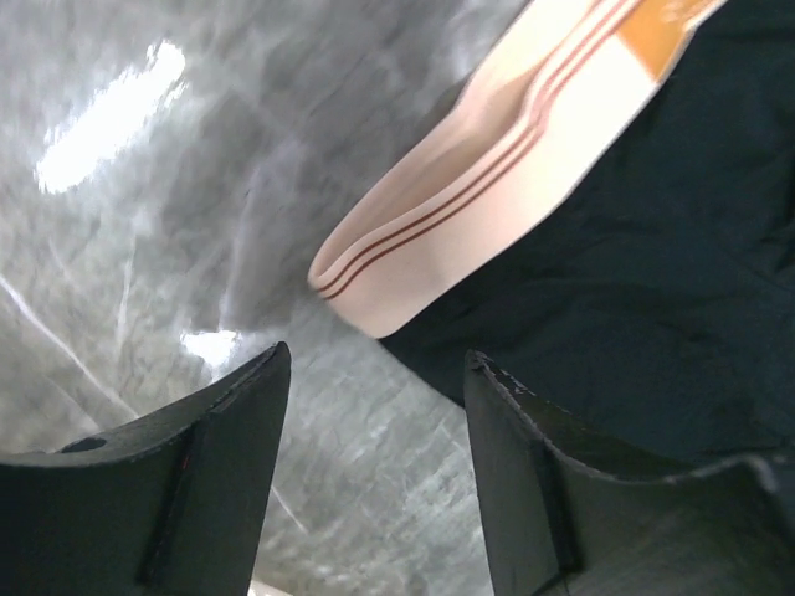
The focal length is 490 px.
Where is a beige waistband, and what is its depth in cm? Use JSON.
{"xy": [573, 71], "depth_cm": 14.8}
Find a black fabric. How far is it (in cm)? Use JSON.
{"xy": [641, 309], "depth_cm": 18.9}
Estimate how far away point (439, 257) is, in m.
0.158
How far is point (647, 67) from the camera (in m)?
0.149
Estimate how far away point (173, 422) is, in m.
0.086
